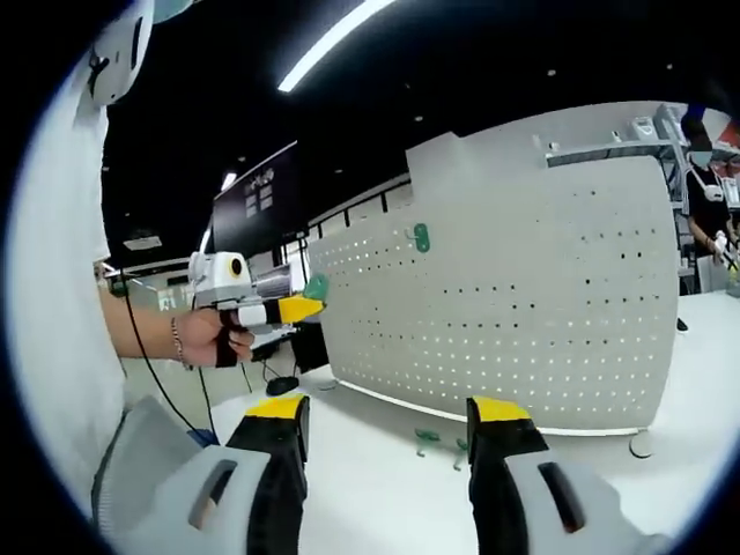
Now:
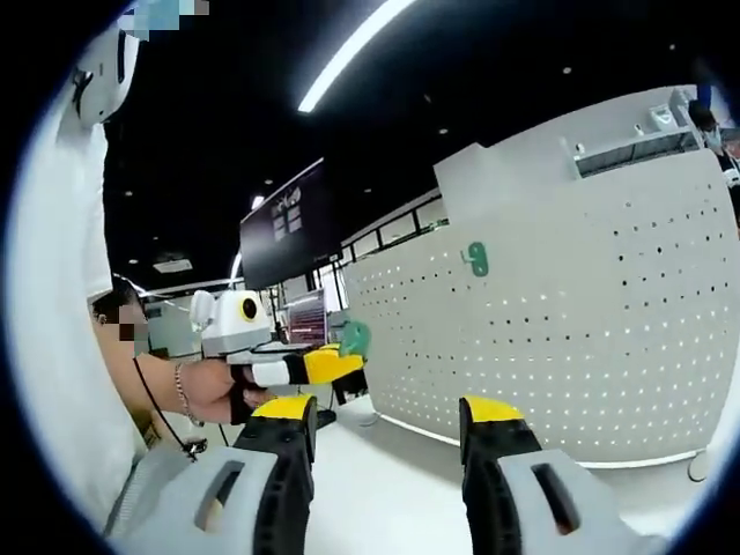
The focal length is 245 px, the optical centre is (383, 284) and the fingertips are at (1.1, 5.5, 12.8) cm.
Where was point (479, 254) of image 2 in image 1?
[422, 234]
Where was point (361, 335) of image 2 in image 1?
[322, 285]
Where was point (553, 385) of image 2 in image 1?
[502, 367]
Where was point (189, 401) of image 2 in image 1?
[183, 345]
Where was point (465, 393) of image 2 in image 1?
[423, 370]
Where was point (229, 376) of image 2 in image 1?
[218, 321]
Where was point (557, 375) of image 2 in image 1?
[506, 358]
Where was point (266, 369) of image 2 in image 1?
[249, 311]
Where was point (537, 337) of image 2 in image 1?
[487, 322]
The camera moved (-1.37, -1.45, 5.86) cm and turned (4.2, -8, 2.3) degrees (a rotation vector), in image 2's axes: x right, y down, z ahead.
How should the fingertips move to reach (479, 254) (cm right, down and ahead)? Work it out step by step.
In image 1: (422, 234)
Lens distortion: too large to triangulate
Depth ≈ 30.1 cm
Right of the camera ≈ 12.4 cm
Down from the camera ≈ -3.8 cm
Offset = (right, down, depth) - fingertips = (12.4, -3.8, 30.1) - (1.1, 5.5, 12.8) = (11.3, -9.3, 17.3) cm
Between the fingers? no
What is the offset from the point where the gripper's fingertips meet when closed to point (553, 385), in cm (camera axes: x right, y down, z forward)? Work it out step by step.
In image 1: (502, 367)
Lens distortion: too large to triangulate
Depth ≈ 23.2 cm
Right of the camera ≈ 21.1 cm
Down from the camera ≈ 12.6 cm
Offset = (right, down, depth) - fingertips = (21.1, 12.6, 23.2) - (1.1, 5.5, 12.8) = (20.0, 7.1, 10.4) cm
Between the fingers? no
